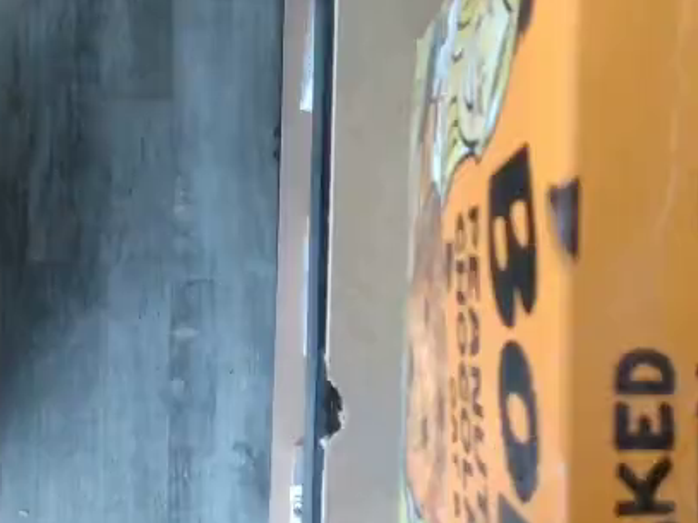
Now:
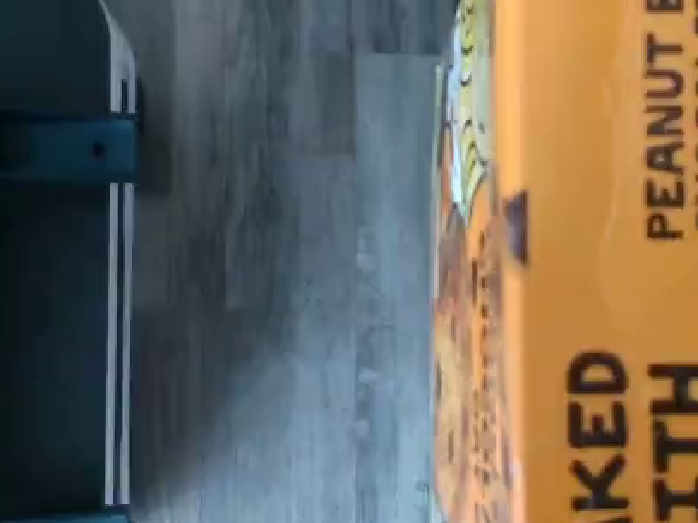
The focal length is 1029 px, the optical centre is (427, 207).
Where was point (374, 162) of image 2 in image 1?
[193, 108]
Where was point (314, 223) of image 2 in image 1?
[127, 172]
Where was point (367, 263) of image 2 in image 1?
[185, 215]
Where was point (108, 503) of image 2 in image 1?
out of view
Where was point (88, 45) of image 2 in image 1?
out of view
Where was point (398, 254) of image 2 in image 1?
[218, 206]
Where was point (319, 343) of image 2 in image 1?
[131, 298]
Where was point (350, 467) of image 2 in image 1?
[163, 427]
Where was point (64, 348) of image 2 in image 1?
out of view
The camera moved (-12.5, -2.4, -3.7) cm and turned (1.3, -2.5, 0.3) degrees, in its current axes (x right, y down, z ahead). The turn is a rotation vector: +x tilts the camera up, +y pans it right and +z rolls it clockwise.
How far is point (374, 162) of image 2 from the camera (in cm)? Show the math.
Match in image 1: (193, 108)
Lens distortion: small
With the camera's turn undone = (193, 108) rotated by (-1.3, 2.5, -0.3) degrees = (240, 133)
Disparity in x = 240 - 374 = -134 px
Pixels from centre = 240 - 427 = -187 px
Depth = (focal length * move right - pixels from centre * move ahead) / disparity = (1029 * (-12.5) - (-187) * (-3.7)) / (-134) = (-12862.5 - 691.9) / (-134) = -13554.4 / (-134) = 101.2 cm
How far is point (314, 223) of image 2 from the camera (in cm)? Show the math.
Match in image 1: (127, 172)
Lens distortion: small
With the camera's turn undone = (127, 172) rotated by (-1.3, 2.5, -0.3) degrees = (175, 197)
Disparity in x = 175 - 314 = -139 px
Pixels from centre = 175 - 427 = -252 px
Depth = (focal length * move right - pixels from centre * move ahead) / disparity = (1029 * (-12.5) - (-252) * (-3.7)) / (-139) = (-12862.5 - 932.4) / (-139) = -13794.9 / (-139) = 99.2 cm
